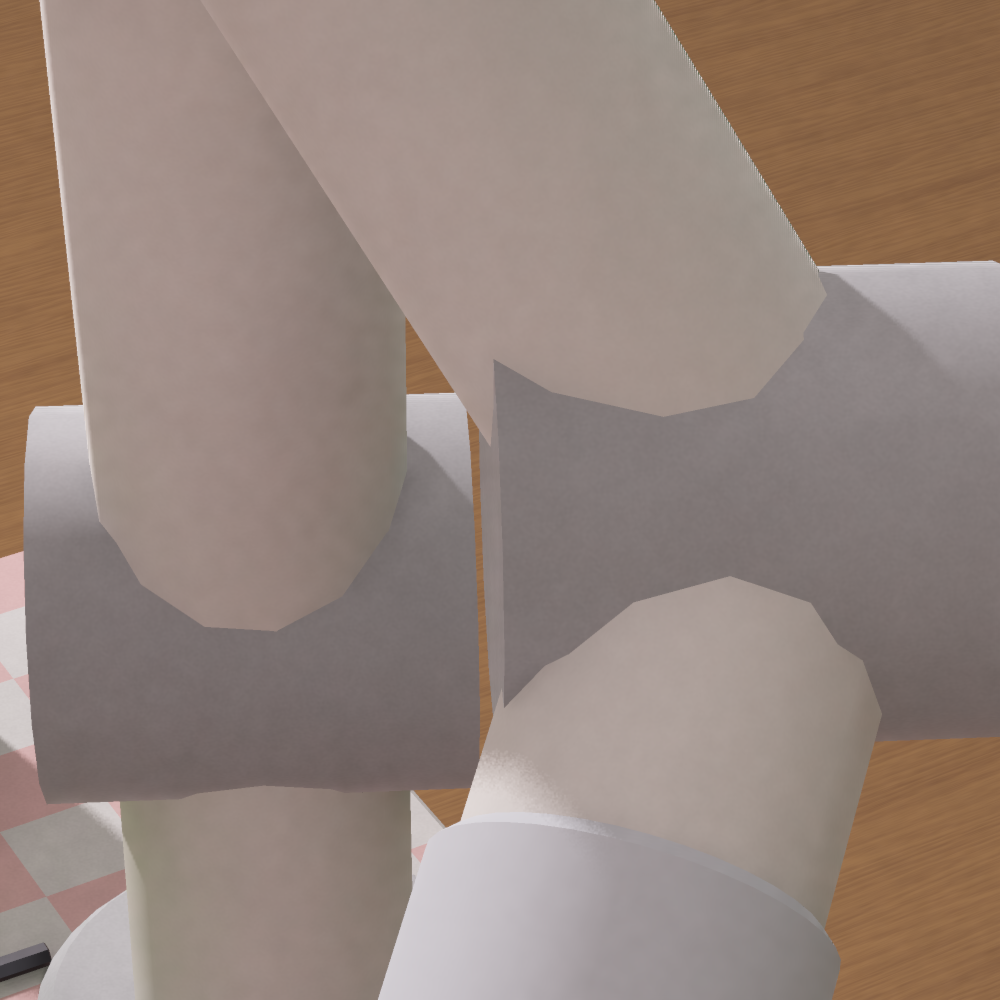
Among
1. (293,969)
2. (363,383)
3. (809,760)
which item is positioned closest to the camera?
(809,760)

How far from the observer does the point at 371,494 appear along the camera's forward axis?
70.1 cm

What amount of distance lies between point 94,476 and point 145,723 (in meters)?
0.050

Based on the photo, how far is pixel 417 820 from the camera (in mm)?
913

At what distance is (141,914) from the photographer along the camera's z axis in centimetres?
77.8

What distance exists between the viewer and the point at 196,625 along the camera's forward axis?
0.711 m

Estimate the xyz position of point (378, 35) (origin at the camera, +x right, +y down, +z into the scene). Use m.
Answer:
(-0.019, -0.071, 0.567)

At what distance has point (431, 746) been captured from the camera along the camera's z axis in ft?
2.385

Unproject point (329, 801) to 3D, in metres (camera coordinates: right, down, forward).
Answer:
(-0.034, 0.060, 0.746)

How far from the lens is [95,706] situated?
28.15 inches

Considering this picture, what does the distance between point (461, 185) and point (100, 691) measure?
0.584ft

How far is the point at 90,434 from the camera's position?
27.37 inches

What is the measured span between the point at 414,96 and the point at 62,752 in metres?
0.201

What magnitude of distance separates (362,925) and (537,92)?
0.830 feet

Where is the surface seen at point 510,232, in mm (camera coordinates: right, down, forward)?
(2, -41, 577)

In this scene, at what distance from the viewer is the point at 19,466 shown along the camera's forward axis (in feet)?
8.522

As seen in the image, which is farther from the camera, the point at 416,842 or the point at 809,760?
the point at 416,842

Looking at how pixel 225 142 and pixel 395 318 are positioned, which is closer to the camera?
pixel 225 142

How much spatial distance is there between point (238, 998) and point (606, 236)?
0.829 feet

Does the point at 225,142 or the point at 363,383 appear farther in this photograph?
the point at 363,383

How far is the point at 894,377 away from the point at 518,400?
0.060 m

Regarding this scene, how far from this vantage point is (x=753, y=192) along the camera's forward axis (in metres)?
0.595

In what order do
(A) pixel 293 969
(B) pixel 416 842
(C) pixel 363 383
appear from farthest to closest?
(B) pixel 416 842 > (A) pixel 293 969 > (C) pixel 363 383
